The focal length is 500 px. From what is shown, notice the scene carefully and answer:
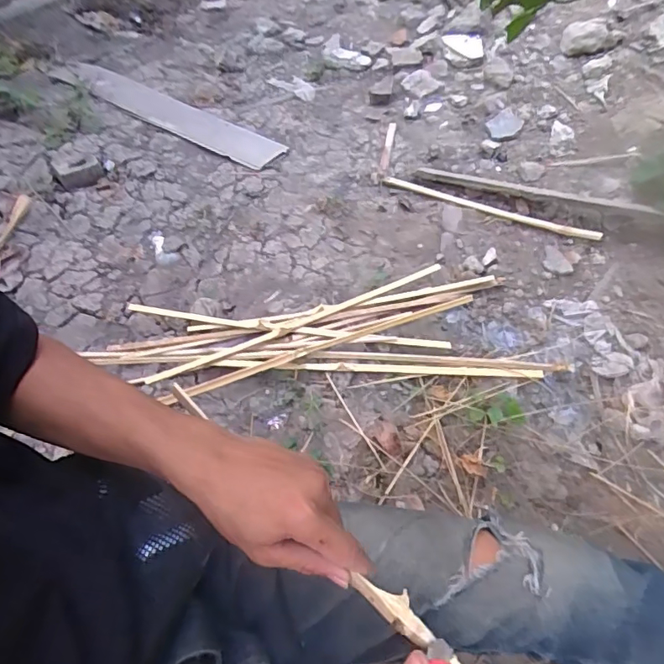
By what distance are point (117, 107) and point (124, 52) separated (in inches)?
12.43

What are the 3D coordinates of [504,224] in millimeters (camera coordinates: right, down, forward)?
(384, -239, 1116)

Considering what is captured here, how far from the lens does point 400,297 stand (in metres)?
1.002

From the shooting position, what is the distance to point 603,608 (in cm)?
48.0

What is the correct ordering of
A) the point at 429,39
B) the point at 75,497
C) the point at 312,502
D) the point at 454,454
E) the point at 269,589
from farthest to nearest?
the point at 429,39 → the point at 454,454 → the point at 269,589 → the point at 75,497 → the point at 312,502

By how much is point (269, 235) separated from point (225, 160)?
10.44 inches

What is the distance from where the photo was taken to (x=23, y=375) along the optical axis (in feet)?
1.254

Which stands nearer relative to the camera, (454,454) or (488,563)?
(488,563)

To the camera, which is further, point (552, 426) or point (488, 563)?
point (552, 426)

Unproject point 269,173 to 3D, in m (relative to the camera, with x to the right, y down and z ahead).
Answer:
(-0.147, -0.376, 1.202)

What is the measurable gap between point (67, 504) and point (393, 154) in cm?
109.1

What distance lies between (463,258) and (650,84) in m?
0.706

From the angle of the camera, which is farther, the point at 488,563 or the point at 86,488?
the point at 488,563

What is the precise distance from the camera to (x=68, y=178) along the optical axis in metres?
1.185

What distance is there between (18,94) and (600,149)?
4.816ft

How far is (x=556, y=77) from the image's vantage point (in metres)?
1.369

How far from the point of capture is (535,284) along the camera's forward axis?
1.035m

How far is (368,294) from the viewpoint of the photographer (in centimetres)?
101.0

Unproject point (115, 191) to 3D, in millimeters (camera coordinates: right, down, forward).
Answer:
(-502, -325, 1182)

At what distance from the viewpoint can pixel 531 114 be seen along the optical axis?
1267mm

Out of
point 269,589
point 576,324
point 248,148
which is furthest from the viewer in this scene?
point 248,148

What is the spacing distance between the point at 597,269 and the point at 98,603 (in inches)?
40.83

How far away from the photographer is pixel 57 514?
14.75 inches
